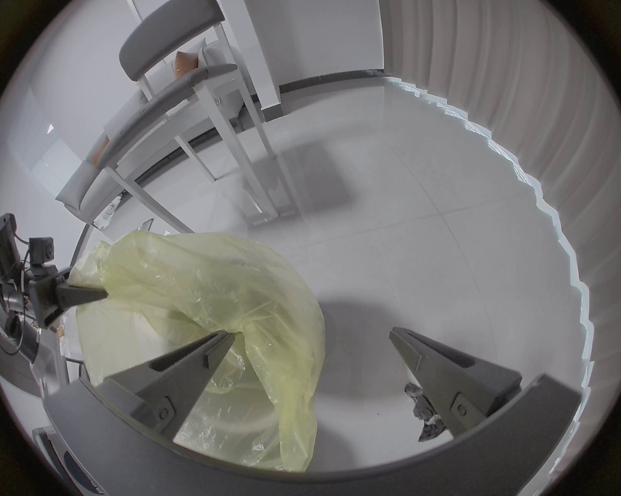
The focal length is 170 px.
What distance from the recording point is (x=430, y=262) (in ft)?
1.241

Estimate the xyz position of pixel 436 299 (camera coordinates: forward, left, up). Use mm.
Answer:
(336, -305, -122)

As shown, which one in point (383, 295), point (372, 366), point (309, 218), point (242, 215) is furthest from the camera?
point (242, 215)

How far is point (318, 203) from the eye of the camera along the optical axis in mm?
536

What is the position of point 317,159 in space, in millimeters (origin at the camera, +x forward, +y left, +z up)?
(649, -30, 375)

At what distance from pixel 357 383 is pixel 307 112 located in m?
1.361

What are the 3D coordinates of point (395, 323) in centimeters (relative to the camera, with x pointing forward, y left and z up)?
(33.9, -19.4, -16.9)

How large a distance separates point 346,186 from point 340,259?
0.268 metres

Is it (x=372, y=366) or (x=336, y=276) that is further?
(x=336, y=276)

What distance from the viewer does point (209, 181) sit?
2.527 feet

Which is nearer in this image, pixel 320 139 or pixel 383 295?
pixel 383 295

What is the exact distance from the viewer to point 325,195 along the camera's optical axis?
546mm

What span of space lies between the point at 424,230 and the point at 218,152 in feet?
3.920

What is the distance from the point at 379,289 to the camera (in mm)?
381

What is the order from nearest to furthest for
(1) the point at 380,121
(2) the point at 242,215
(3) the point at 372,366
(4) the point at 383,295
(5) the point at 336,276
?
(3) the point at 372,366
(4) the point at 383,295
(5) the point at 336,276
(2) the point at 242,215
(1) the point at 380,121

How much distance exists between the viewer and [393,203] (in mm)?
478

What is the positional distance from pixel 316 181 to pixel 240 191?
1.082ft

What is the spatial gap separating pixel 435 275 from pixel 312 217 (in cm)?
38.3

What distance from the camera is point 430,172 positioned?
50.5 centimetres

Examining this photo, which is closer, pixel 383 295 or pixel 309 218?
pixel 383 295

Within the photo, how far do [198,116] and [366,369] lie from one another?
632 mm

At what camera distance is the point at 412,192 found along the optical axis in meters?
0.482

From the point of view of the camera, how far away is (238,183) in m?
0.690
